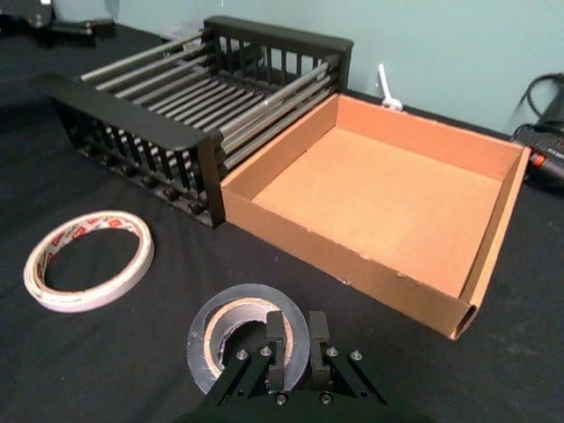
**Question:** Check: point (352, 275) nearer than 200 millimetres to camera? Write 1 for yes and 0 for no.
**Answer:** 0

**Question:** I need to know: is point (448, 147) nearer the camera than point (357, 368) is? Write 1 for yes and 0 for no.
**Answer:** 0

**Question:** what is distance of point (511, 72) to the camera
I need it in mm. Tell me briefly.
**Answer:** Approximately 377 millimetres.

**Question:** In the actual world, point (511, 72) is how far from point (448, 147) in mm? Answer in a sentence.
**Answer:** They're about 120 millimetres apart.

**Question:** Out of point (400, 241) and point (407, 44), which is closer in? Answer in a sentence.
**Answer:** Point (400, 241) is closer.

